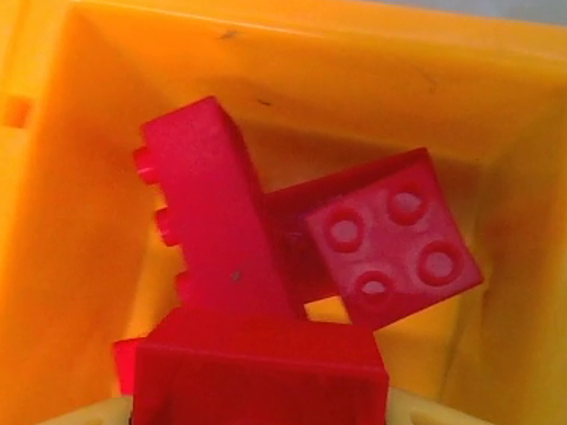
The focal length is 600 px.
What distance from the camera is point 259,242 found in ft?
0.43

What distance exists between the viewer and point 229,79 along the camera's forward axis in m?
0.15

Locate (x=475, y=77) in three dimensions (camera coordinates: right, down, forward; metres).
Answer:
(0.037, -0.026, 0.116)

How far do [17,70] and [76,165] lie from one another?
0.079 feet

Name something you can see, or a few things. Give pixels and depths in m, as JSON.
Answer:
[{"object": "orange-yellow bin", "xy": [55, 207], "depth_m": 0.127}]

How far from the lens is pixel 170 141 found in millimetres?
136

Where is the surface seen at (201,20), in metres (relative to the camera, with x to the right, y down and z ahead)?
(-0.016, -0.038, 0.117)

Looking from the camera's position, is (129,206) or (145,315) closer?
(129,206)

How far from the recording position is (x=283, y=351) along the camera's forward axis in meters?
0.08

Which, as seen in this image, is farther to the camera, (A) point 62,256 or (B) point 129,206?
(B) point 129,206

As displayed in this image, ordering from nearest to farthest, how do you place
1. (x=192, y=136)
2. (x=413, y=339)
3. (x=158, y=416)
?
(x=158, y=416) → (x=192, y=136) → (x=413, y=339)

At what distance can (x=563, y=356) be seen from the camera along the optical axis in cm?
10.3

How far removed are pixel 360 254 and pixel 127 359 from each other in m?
0.07

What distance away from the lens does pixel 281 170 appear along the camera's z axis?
18.6 cm

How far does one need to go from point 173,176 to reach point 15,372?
0.05 metres

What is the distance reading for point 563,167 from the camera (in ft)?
0.36

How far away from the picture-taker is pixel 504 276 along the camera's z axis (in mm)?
136
